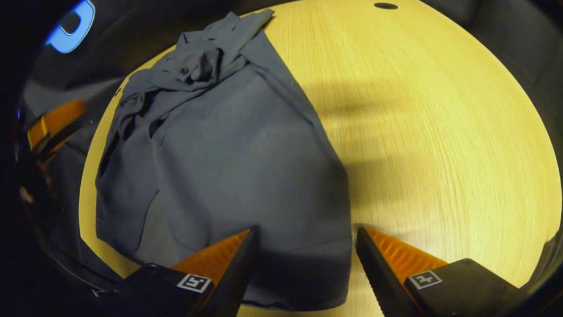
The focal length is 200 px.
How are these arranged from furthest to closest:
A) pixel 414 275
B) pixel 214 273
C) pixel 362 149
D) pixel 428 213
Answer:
1. pixel 362 149
2. pixel 428 213
3. pixel 214 273
4. pixel 414 275

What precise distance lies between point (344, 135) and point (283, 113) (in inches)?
2.96

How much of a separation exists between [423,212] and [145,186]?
0.343 metres

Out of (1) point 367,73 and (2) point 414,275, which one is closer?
(2) point 414,275

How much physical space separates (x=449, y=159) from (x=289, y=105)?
0.601 ft

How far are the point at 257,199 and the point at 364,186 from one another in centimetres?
9.8

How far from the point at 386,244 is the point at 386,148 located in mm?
99

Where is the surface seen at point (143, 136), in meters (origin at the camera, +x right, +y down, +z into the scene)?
(-0.214, -0.035, 0.243)

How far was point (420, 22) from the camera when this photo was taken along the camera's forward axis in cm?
21.5

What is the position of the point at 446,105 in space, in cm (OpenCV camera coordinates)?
(18.1, -6.6, 15.1)

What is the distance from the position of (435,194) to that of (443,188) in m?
0.011

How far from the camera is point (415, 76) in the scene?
178mm

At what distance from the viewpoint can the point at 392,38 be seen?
0.217 metres

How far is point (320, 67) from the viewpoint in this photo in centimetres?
23.2

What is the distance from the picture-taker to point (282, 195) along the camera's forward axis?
175mm

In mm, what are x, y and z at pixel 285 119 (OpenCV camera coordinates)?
(4, -49, 210)

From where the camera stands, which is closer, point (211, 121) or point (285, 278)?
point (285, 278)

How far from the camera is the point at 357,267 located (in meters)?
0.129

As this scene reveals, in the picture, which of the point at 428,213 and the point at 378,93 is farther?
the point at 378,93

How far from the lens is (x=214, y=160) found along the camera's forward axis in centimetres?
21.2

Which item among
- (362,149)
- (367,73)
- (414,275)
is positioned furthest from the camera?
(367,73)

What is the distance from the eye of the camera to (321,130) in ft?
0.619

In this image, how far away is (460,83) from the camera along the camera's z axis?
15.1 cm
